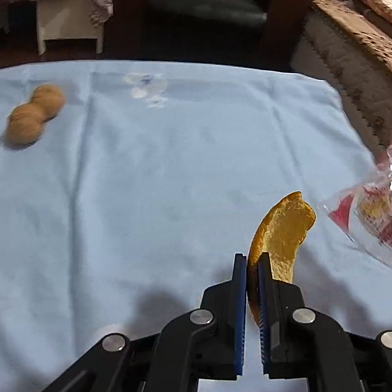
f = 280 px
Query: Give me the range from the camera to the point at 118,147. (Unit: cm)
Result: 23.7
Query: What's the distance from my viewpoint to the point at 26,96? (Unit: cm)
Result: 25.1
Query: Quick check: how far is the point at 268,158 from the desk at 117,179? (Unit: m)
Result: 0.137
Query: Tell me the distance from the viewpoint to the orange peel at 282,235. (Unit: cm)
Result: 12.3
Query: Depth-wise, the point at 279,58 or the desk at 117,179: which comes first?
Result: desk at 117,179
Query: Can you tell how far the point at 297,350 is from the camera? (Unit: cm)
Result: 6.6
